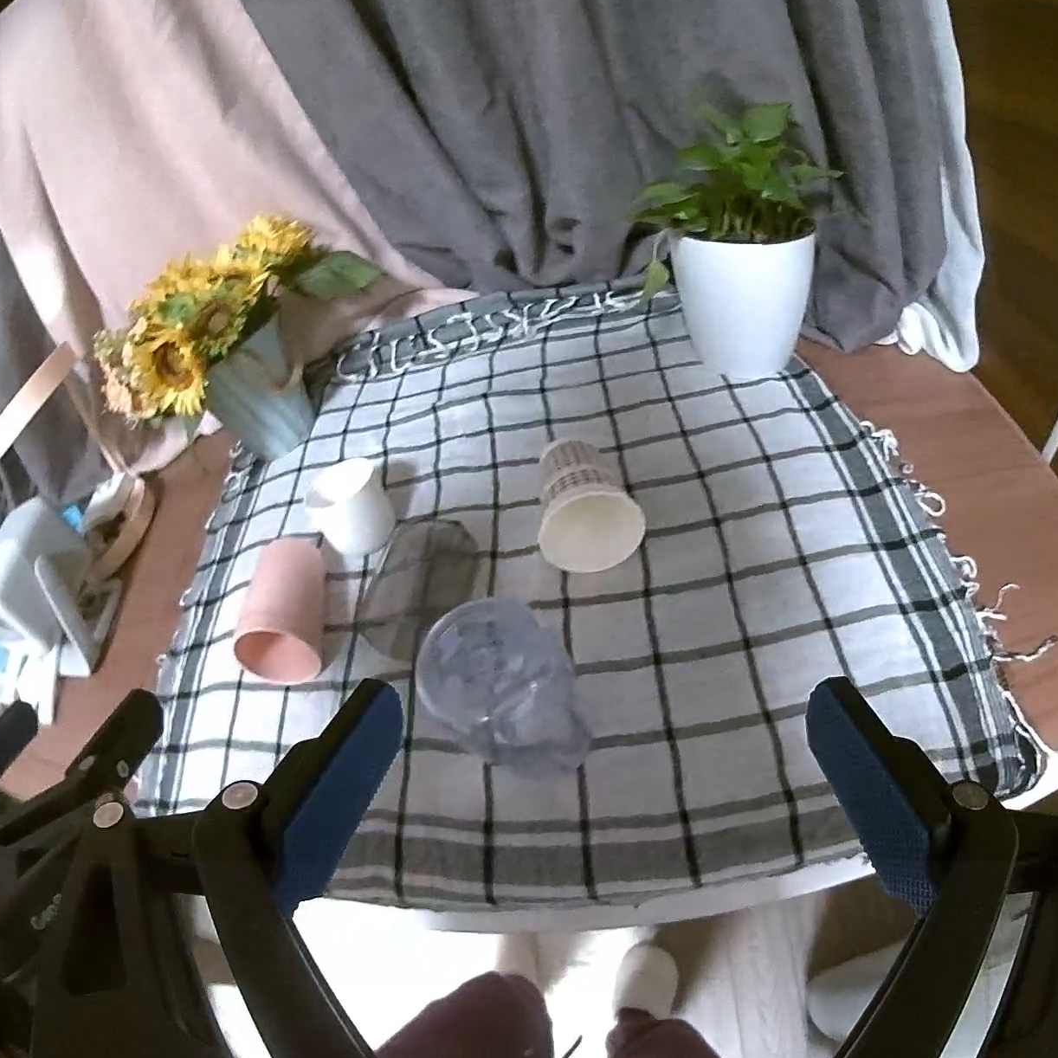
Edge to edge, the patterned paper cup near x=588, y=512 spans 2.7 in.
The direct distance between the smoky tumbler near x=421, y=585 and the patterned paper cup near x=588, y=512 works out to 6.0 in.
In the comparison between the white cup near x=350, y=507 and the pink cup near x=282, y=611, the closer to the camera is the pink cup.
